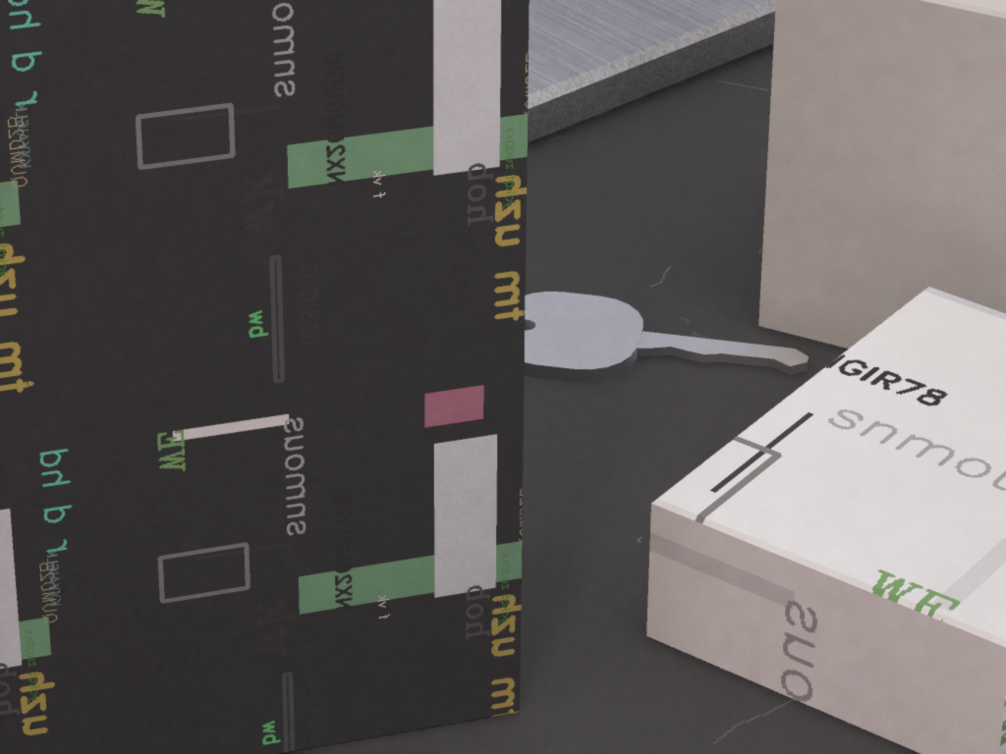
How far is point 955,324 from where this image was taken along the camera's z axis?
2.123ft

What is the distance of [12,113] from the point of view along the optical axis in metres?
0.511

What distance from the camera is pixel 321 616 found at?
0.573 meters

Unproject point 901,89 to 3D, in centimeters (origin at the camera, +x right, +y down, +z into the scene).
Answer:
(7.3, -5.3, 66.1)

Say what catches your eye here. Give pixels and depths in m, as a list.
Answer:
- key [617,339]: 0.691 m

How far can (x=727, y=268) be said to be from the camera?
2.365ft

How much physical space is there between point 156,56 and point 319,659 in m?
0.113

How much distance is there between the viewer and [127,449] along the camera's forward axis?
1.791ft

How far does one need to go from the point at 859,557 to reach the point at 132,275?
0.132m

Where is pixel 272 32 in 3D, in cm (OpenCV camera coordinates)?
(-3.3, -4.9, 51.7)

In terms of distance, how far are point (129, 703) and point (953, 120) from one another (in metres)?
0.194

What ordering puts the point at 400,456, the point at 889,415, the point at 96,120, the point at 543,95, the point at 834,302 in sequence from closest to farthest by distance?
the point at 96,120
the point at 400,456
the point at 889,415
the point at 834,302
the point at 543,95

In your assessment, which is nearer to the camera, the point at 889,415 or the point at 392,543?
the point at 392,543

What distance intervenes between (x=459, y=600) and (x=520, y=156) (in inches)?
3.15

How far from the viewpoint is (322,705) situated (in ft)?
1.909

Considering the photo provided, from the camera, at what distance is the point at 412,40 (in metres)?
0.524

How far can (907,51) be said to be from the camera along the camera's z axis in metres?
0.656

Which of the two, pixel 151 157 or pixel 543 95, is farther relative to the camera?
pixel 543 95
